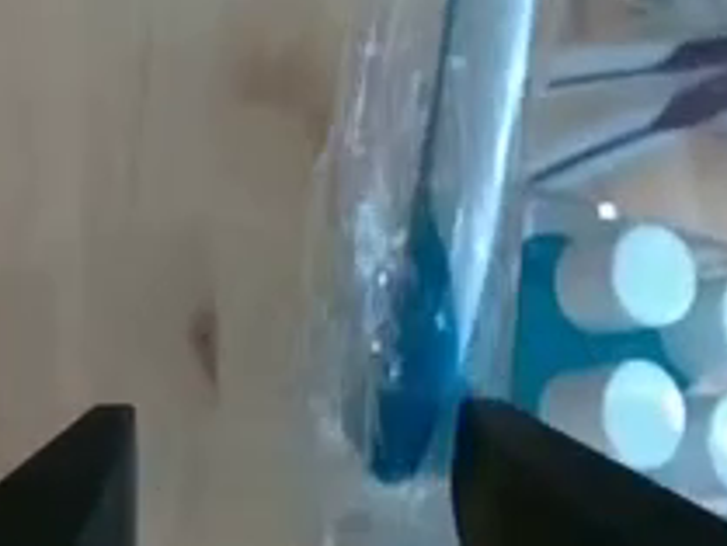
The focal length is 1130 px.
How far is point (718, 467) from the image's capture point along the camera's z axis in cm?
25.1

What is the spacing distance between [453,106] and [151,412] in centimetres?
18.8

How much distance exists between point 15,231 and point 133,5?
0.242 ft

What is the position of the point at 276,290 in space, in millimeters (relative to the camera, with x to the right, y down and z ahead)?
(-25, 5, 314)

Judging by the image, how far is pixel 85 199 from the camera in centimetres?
29.1

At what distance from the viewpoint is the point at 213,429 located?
297mm

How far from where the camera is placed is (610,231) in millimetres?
255

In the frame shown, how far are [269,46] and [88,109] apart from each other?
2.34 inches

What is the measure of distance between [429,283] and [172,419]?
18.5cm

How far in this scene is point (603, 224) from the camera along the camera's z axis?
26.0cm

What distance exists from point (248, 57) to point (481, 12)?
0.21m

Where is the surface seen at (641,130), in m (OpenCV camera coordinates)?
(0.069, -0.036, 0.299)

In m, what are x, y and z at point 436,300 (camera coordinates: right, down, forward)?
(0.007, 0.003, 0.119)

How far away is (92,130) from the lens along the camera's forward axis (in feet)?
0.97

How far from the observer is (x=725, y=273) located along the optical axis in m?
0.26

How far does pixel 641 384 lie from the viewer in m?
0.24

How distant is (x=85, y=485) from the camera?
8.3 centimetres

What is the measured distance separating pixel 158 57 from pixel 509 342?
0.415 feet
